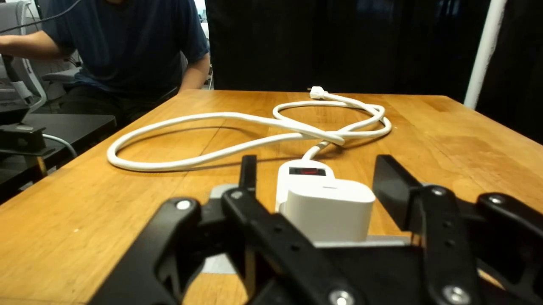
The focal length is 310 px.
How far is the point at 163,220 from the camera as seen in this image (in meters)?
0.10

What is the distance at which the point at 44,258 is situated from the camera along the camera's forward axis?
0.719 feet

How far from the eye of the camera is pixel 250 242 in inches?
3.87

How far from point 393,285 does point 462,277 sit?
1.6 cm

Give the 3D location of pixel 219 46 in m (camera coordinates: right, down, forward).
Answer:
(-0.146, -0.297, 0.860)

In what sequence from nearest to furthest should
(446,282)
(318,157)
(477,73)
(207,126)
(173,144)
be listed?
(446,282), (318,157), (173,144), (207,126), (477,73)

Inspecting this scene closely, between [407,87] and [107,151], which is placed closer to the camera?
[107,151]

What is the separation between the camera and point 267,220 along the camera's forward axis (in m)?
0.10

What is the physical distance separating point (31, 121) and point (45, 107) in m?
2.29

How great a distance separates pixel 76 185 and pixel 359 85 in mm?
727

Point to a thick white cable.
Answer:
(203, 158)

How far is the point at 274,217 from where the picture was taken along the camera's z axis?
0.10 meters

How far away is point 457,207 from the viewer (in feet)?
0.35

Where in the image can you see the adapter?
(285, 187)

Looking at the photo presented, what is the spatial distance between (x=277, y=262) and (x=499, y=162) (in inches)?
16.40

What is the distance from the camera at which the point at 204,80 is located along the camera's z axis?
99.1 centimetres

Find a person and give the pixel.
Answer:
[132,47]

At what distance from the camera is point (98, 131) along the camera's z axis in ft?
1.53

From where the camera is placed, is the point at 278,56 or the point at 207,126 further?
the point at 278,56

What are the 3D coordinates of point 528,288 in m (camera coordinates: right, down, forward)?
(0.083, 0.044, 0.101)
